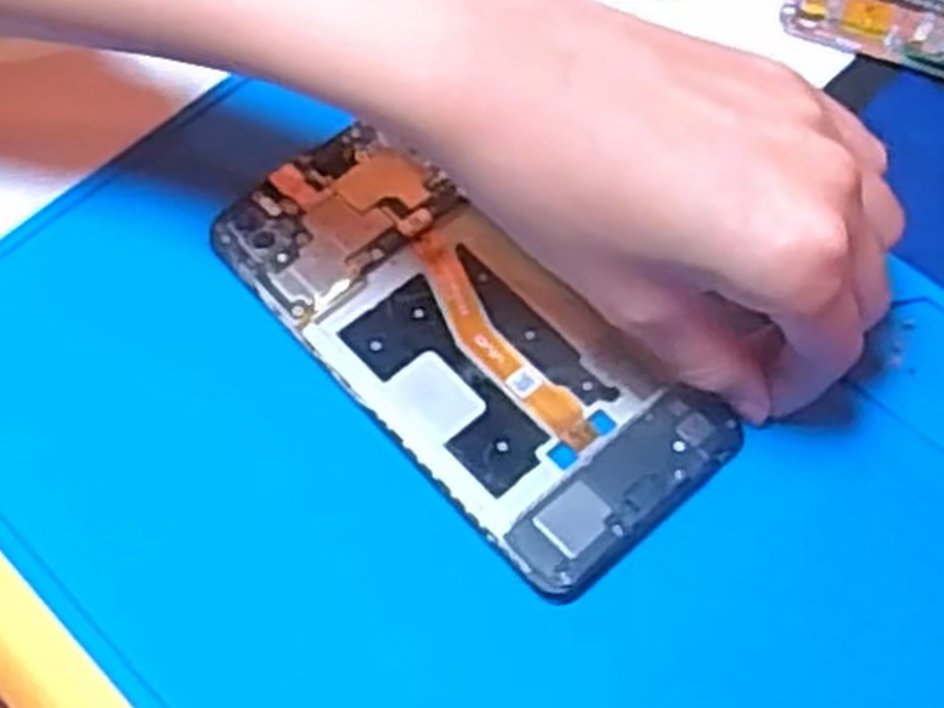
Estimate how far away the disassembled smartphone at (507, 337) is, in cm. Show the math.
Edges: (301, 155), (655, 529)
Actual size across the view ≈ 14.1 cm
Size in the image = √((655 - 301)² + (529 - 155)²) = 515 px
Focal length ≈ 1210 px
Depth = focal length · actual size / size in the image = 1210 · 14.1 / 515 = 33.1 cm
